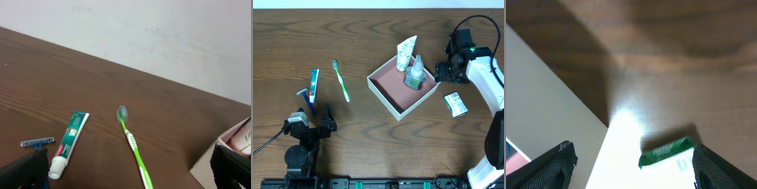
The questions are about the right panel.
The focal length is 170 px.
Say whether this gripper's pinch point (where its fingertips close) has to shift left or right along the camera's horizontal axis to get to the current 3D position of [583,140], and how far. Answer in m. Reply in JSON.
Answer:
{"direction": "left", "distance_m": 0.041}

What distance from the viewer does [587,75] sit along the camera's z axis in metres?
0.167

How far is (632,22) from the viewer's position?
0.153 m

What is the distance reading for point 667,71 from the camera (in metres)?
0.162

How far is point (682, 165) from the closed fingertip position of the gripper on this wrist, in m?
0.083

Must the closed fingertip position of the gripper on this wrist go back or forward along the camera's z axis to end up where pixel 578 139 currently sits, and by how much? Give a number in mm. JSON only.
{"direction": "forward", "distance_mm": 49}

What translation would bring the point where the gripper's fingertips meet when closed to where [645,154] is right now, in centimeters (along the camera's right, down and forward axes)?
(1.5, 2.7, 8.0)

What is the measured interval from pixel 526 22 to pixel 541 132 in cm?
10.7

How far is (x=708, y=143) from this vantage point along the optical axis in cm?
17.9

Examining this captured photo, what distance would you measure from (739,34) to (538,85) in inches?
7.18

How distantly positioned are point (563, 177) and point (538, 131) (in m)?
0.050

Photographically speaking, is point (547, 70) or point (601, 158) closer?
point (547, 70)

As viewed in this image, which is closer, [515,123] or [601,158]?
[515,123]

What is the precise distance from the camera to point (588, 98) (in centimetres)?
17.3

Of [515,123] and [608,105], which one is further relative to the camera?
[608,105]

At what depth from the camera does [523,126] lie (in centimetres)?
11.3

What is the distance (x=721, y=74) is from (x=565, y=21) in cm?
15.5

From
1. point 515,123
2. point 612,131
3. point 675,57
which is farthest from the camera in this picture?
point 612,131

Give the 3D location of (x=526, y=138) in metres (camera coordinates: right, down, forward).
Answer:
(-0.068, 0.029, 0.110)

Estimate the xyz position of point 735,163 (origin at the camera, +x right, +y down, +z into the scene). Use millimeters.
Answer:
(113, 75, 183)

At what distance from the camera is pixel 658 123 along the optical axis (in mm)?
176

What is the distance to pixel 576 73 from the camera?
16.8cm

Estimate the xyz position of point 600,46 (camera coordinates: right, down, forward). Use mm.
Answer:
(-29, -45, 160)

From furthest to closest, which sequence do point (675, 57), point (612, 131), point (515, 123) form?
1. point (612, 131)
2. point (675, 57)
3. point (515, 123)

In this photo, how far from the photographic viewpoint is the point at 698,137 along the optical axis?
178mm

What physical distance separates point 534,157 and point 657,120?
11.2 cm

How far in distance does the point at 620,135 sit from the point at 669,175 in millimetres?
61
